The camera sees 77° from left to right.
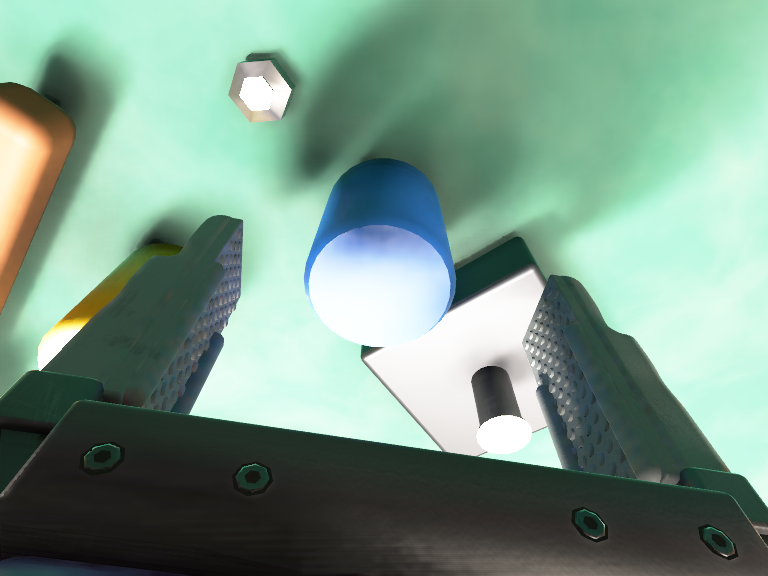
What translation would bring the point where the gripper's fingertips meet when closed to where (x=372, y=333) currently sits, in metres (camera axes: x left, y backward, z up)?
(0.006, 0.003, -0.015)

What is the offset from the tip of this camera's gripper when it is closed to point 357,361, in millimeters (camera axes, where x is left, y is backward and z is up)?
(15, -79, -37)

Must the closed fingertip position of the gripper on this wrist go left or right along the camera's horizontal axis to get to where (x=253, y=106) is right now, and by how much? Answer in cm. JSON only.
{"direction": "left", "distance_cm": 4.7}

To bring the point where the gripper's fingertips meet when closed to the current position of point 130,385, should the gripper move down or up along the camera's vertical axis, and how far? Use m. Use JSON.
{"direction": "down", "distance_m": 0.017}

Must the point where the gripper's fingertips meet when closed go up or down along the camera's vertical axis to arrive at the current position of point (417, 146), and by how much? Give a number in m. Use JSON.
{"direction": "up", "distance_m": 0.052}

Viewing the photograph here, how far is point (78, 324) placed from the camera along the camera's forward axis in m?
0.153

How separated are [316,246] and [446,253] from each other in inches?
1.48

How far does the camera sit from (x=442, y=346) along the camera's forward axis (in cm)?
19.2

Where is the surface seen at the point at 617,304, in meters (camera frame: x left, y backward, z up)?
(-0.104, -0.213, -0.007)

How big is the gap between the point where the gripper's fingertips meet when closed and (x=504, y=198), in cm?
6.7

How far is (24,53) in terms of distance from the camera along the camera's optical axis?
0.546 ft

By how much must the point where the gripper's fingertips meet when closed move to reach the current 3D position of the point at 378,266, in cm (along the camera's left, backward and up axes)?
(0.4, 1.5, 0.5)

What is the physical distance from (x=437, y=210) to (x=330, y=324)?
2.09 inches

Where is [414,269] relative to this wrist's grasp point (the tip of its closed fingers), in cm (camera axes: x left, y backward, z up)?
(-0.6, 1.5, 0.4)

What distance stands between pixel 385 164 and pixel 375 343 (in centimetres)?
6.7

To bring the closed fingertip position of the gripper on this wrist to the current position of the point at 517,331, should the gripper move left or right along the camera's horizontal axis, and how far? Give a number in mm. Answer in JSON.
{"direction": "right", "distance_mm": 50}

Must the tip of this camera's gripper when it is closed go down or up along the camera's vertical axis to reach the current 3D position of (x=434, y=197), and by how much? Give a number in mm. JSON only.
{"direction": "up", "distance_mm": 32}

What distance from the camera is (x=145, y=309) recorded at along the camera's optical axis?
9.7 centimetres

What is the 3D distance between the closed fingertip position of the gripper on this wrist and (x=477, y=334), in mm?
53

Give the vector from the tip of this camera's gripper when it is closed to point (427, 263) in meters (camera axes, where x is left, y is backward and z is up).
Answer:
(-0.010, 0.016, 0.006)
